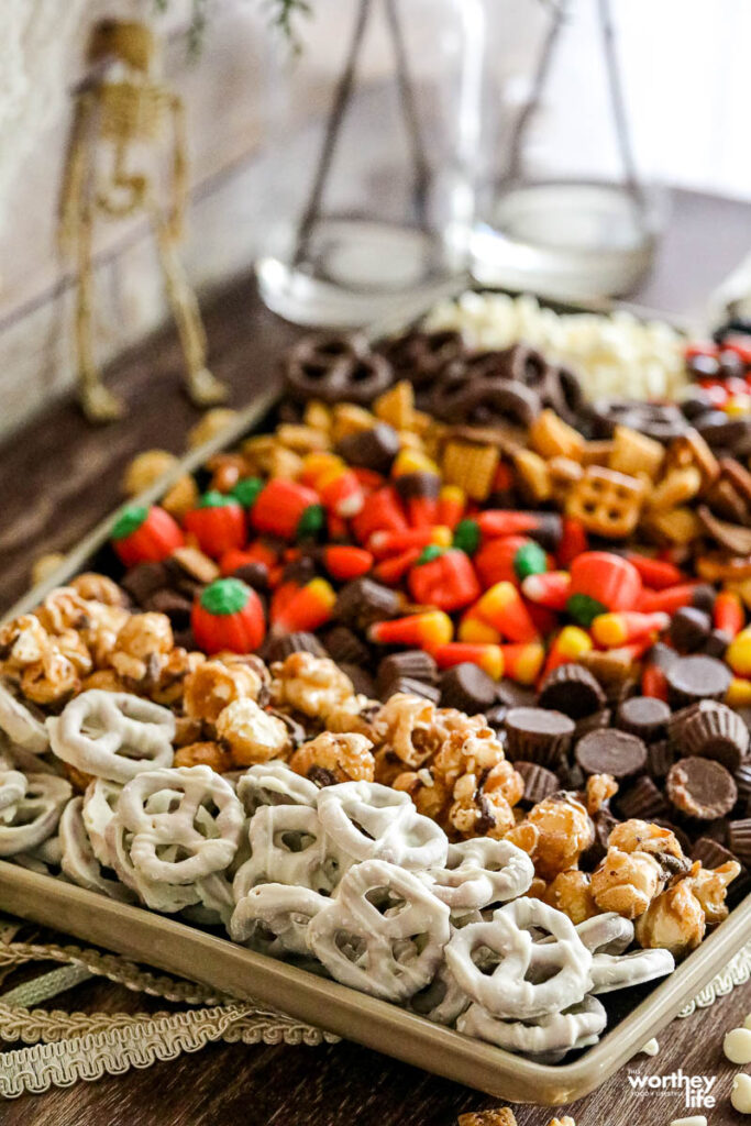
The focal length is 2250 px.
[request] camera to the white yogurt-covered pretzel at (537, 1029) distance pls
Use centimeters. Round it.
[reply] 60 cm
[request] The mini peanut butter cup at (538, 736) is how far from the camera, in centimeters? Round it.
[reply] 69 cm
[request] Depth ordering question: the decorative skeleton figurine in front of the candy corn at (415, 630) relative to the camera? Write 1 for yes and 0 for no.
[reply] 0
